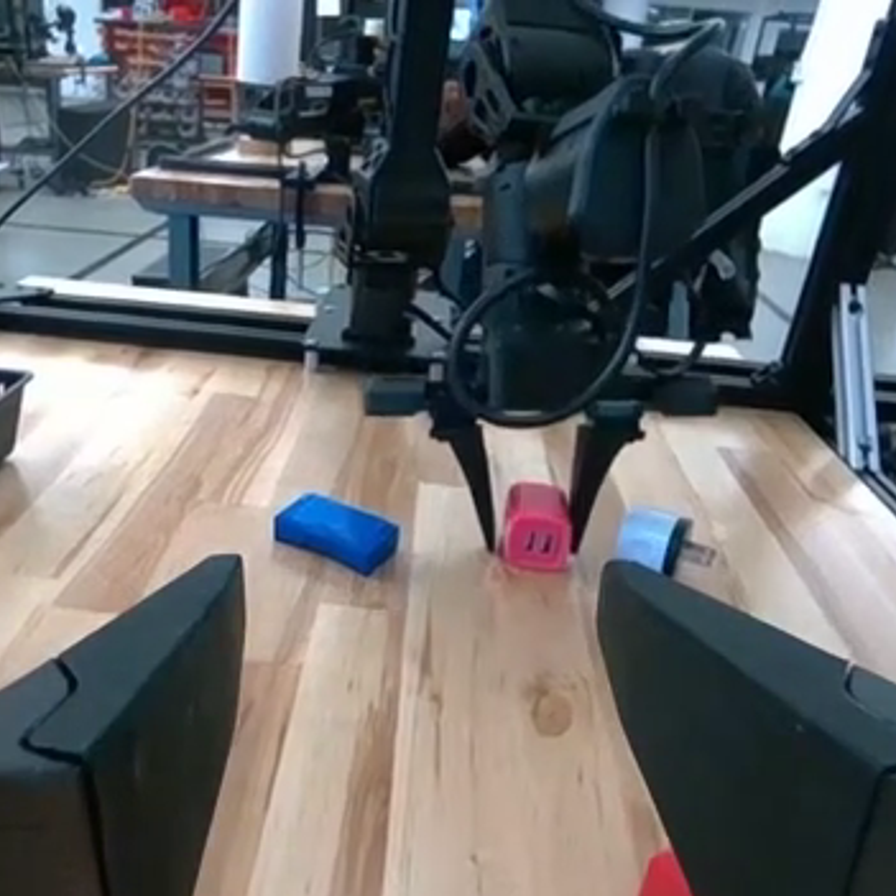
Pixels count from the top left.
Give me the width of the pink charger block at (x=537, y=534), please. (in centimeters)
That'd be about 3.5 cm.
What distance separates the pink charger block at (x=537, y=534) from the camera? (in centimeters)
About 44.3 cm from the camera.
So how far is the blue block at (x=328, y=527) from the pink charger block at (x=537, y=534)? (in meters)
Estimated: 0.112 m.
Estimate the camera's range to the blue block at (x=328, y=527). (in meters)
It's about 0.447 m away.
